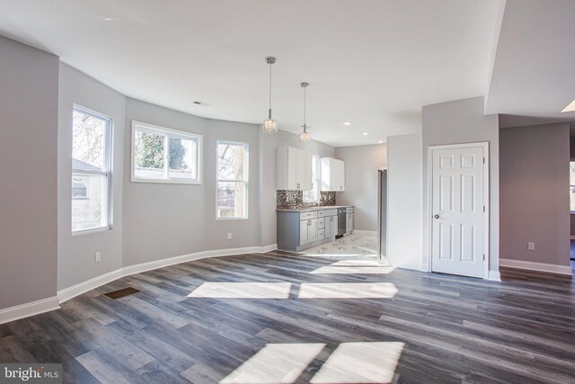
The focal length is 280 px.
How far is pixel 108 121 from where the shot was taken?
4070 mm

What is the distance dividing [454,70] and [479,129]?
1.38 m

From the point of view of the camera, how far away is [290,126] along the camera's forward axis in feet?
20.4

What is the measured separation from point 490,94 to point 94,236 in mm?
5282

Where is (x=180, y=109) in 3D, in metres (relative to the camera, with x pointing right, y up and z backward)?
(-1.88, 1.45, -4.97)

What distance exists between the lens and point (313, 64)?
3.22 metres

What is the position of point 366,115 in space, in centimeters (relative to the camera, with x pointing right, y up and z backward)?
(149, 145, -539)

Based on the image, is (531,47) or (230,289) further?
(230,289)

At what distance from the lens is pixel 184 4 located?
86.7 inches

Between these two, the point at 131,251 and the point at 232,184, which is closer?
the point at 131,251

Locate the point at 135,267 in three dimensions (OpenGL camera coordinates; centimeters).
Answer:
(-241, -120, -449)

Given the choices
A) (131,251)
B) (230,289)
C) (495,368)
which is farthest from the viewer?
(131,251)

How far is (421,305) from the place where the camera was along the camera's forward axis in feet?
10.7

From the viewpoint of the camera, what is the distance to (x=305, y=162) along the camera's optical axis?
697cm

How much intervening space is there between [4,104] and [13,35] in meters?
0.66

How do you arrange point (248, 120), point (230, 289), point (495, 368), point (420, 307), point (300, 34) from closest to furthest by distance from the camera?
point (495, 368), point (300, 34), point (420, 307), point (230, 289), point (248, 120)

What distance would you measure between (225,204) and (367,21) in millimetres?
4262

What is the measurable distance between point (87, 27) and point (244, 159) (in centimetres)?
367

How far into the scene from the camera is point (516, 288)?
12.6 feet

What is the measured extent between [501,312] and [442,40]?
9.47ft

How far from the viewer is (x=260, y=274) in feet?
14.6

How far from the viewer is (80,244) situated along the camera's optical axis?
141 inches
